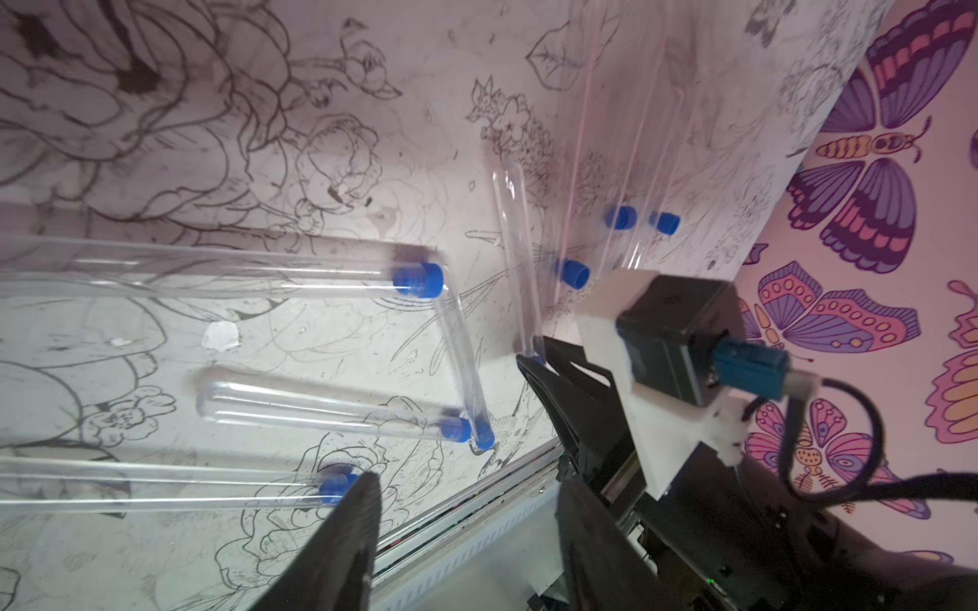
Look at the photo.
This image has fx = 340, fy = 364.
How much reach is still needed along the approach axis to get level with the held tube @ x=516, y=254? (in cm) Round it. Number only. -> 13
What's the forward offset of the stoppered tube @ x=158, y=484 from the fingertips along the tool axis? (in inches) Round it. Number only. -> 1
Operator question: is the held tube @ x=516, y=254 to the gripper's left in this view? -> Nope.
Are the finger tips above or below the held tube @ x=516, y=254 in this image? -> Below.
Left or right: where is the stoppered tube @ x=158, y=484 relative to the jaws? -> left
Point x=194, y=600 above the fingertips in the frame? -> Nope.
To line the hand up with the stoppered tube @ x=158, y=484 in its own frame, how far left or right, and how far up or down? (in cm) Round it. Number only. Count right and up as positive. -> -12, -3
